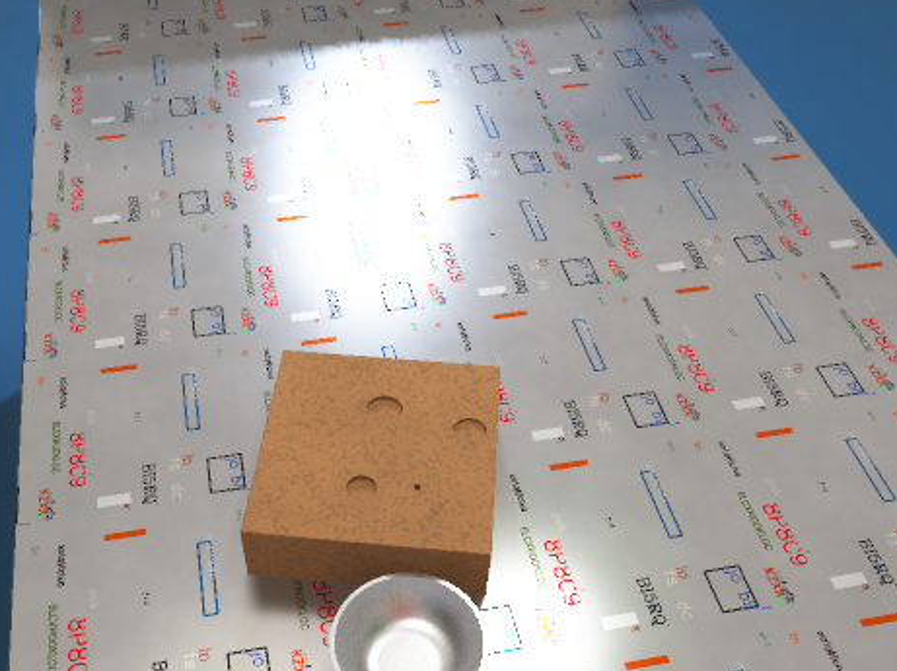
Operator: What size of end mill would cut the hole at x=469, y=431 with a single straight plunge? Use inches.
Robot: 1
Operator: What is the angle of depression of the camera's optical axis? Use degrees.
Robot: 45
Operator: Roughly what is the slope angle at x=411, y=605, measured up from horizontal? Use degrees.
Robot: 47
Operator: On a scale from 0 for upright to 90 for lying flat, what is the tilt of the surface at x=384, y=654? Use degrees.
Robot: 90
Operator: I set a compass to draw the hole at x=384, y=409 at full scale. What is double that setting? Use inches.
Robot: 1
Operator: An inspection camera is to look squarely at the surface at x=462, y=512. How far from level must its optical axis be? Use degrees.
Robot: 90
